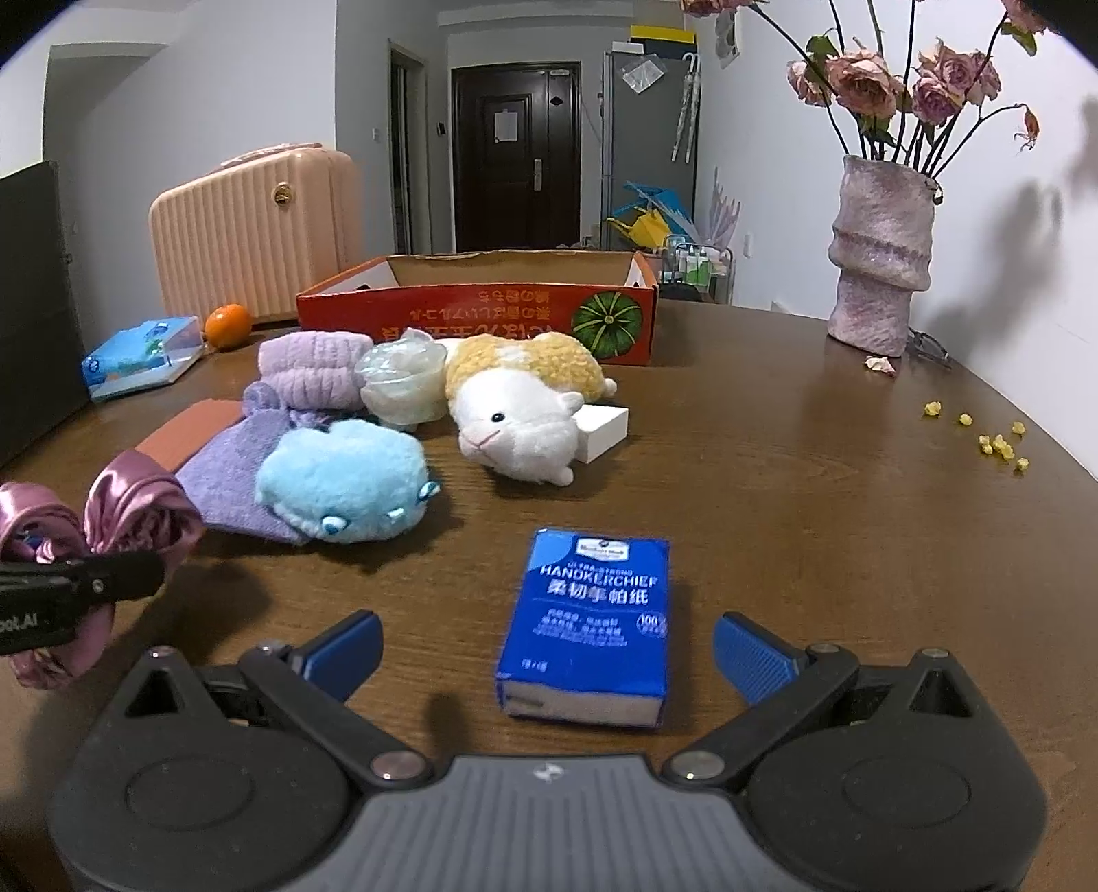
Carrying the vase at pixel (886, 202) to the blue plush at pixel (352, 481) means a horizontal move to the left in the frame.
the on-screen vertical direction for getting the red box at pixel (592, 296) to the small blue tissue packet at pixel (585, 652) is down
To place the small blue tissue packet at pixel (585, 652) at the vase at pixel (886, 202), the robot would have to move it horizontally to the right in the image.
the depth move for the vase at pixel (886, 202) to reach the small blue tissue packet at pixel (585, 652), relative to the camera, is closer
Compared with the vase at pixel (886, 202), the red box at pixel (592, 296) sits to the left in the photo.
The vertical direction in the picture that takes the small blue tissue packet at pixel (585, 652) to the blue plush at pixel (352, 481) is up.
In distance from the camera, the blue plush at pixel (352, 481) compared with the red box at pixel (592, 296) is closer.
